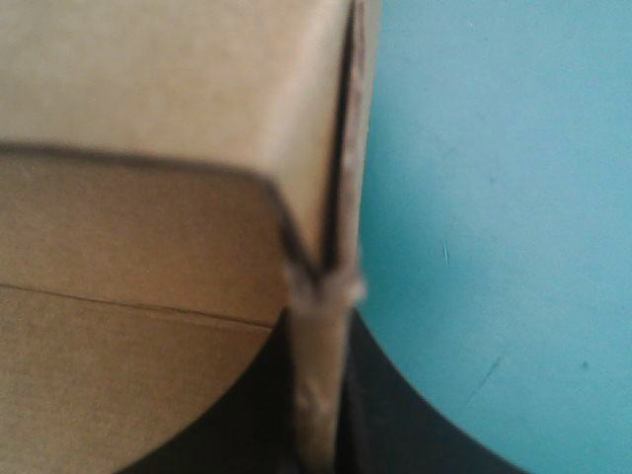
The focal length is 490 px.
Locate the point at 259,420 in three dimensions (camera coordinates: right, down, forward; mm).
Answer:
(-8, 30, 72)

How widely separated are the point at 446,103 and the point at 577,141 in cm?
5.6

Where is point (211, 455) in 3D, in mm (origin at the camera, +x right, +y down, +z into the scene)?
(-13, 30, 62)

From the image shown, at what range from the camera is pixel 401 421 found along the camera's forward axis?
0.073m

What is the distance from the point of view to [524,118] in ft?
0.681

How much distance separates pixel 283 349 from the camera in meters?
0.095

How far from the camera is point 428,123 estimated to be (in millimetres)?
213

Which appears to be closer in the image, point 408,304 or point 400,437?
point 400,437

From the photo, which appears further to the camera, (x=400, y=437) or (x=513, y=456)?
(x=513, y=456)

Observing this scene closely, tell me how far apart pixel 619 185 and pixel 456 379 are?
0.108 metres

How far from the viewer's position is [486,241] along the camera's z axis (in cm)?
21.3

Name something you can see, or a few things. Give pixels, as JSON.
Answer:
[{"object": "box", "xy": [149, 99]}]

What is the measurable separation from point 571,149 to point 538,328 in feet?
0.254

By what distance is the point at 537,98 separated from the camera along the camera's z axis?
20.6 cm

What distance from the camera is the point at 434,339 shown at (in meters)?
0.220

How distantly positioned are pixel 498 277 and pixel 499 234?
0.019 meters

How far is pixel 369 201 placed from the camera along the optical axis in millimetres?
219
